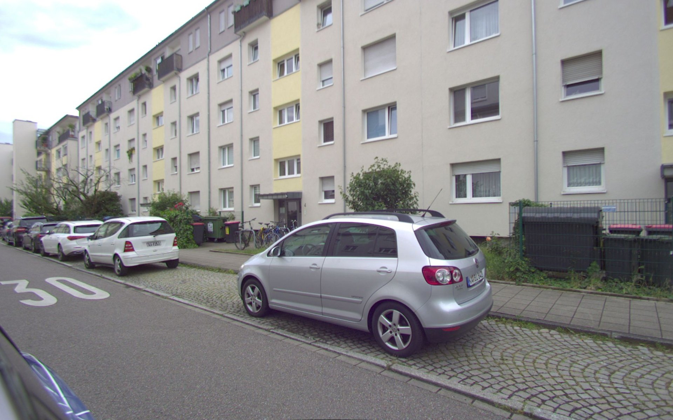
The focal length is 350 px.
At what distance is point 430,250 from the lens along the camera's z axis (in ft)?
12.4

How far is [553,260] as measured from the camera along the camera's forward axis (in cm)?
657

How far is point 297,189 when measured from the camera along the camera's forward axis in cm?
1803

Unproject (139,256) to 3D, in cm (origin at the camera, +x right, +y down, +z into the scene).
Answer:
(-529, 129, 965)

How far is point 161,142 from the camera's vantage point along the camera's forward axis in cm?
2864

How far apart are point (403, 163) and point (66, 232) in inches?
516

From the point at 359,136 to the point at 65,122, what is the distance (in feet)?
174

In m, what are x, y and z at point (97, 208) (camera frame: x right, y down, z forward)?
(-21.33, -0.01, 31.85)

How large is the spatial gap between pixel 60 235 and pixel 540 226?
52.1 feet

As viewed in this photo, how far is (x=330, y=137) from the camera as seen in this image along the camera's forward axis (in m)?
17.3

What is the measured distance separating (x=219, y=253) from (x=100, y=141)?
1376 inches

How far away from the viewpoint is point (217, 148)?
907 inches

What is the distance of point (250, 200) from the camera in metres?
20.8

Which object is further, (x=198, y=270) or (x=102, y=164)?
(x=102, y=164)

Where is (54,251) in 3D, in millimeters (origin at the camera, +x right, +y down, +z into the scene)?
(-10794, 1633, 13642)

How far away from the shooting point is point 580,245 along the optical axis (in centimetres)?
623

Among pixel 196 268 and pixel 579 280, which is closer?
pixel 579 280

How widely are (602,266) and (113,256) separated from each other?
453 inches

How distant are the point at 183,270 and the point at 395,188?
687cm

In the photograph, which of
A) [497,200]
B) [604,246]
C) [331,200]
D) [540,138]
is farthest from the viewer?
[331,200]

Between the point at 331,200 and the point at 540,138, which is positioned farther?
the point at 331,200

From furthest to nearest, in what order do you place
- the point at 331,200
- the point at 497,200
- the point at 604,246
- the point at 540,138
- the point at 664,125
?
the point at 331,200 > the point at 497,200 > the point at 540,138 > the point at 664,125 > the point at 604,246

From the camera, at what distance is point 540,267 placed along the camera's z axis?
6.68 meters
